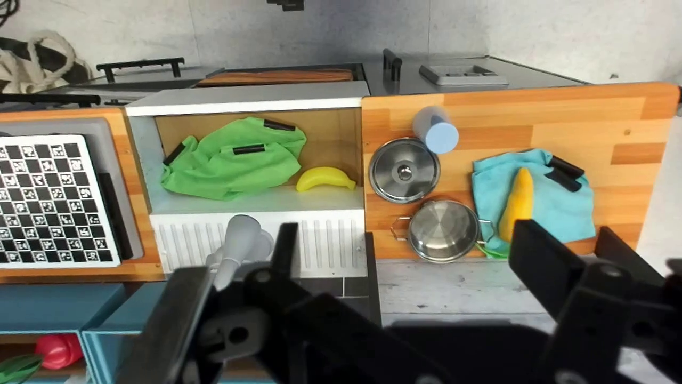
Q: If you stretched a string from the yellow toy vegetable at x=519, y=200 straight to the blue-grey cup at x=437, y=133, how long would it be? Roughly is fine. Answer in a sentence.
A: The 3D distance between the yellow toy vegetable at x=519, y=200 and the blue-grey cup at x=437, y=133 comes to 6 in.
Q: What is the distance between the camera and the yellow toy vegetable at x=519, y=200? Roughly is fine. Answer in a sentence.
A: The distance from the camera to the yellow toy vegetable at x=519, y=200 comes out to 20 in.
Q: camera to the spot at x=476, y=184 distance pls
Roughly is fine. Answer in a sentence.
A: Along the camera's viewing axis, the spot at x=476, y=184 is 21 in out.
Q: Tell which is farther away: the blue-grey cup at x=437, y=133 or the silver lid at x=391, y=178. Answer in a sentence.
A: Comparing the blue-grey cup at x=437, y=133 with the silver lid at x=391, y=178, the object at greater depth is the silver lid.
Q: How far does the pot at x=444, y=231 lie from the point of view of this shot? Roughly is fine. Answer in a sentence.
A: From the viewpoint of this photo, the pot at x=444, y=231 is 22 in away.
